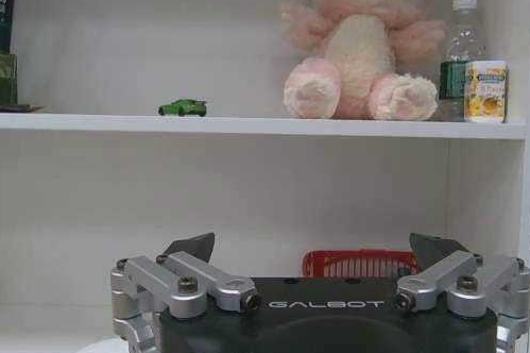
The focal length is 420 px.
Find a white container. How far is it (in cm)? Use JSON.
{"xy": [484, 76], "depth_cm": 53.5}
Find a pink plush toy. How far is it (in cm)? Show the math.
Location: (364, 24)
Endpoints: (285, 36), (443, 36)
Apparent span = 443 − 285 = 158 px
Actual span ≈ 22.9 cm
Distance from the camera = focal length × actual span ÷ apparent span = 420 × 22.9 ÷ 158 = 60.9 cm
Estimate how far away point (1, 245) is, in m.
0.750
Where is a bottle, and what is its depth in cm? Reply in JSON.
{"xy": [465, 44], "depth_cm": 58.9}
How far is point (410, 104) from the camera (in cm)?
51.5
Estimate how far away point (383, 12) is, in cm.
61.1
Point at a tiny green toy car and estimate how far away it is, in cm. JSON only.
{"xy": [185, 106], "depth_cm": 58.0}
